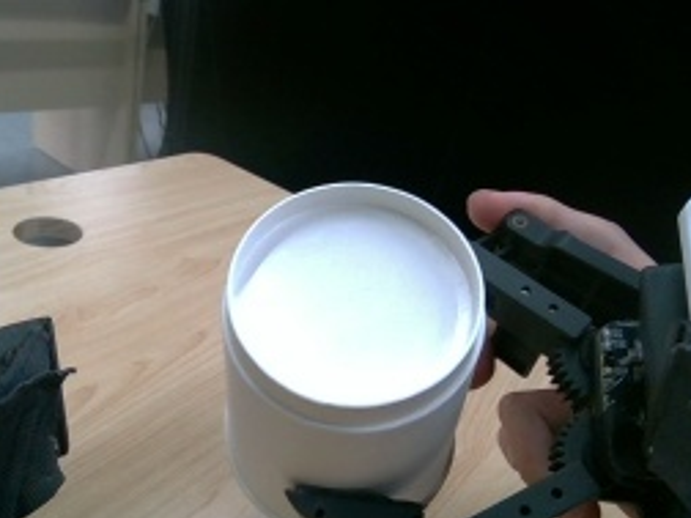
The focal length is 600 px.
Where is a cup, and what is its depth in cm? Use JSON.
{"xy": [355, 316], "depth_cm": 14.1}
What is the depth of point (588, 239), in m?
0.202
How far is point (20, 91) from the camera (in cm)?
161.1
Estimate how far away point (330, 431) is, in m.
0.138
